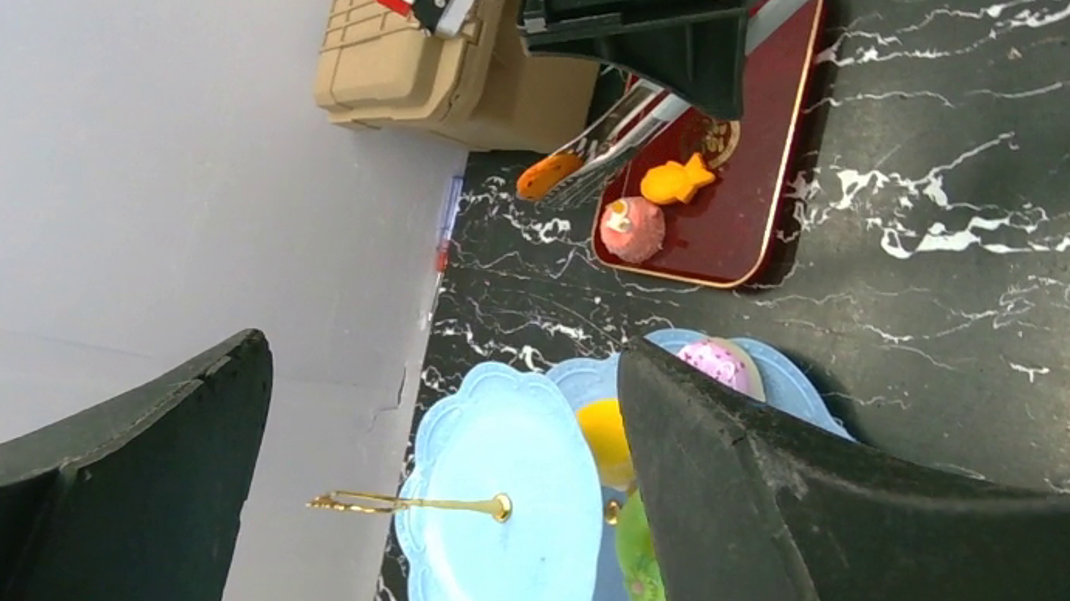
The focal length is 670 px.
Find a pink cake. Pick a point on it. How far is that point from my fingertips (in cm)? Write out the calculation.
Where the fingertips would meet: at (441, 342), depth ≈ 14.9 cm
Pink cake: at (631, 231), depth ≈ 55.5 cm
Forward = object depth - fingertip depth = 55.5 - 14.9 = 40.6 cm
Right of the fingertips ≈ 15.0 cm
Down from the fingertips ≈ -4.3 cm
Distance = √(forward² + right² + down²) = √(40.6² + 15.0² + (-4.3)²) = 43.5 cm
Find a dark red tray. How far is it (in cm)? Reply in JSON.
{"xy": [713, 254], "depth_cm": 51.9}
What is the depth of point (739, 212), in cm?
50.8
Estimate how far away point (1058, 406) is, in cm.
34.2
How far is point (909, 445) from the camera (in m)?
0.391
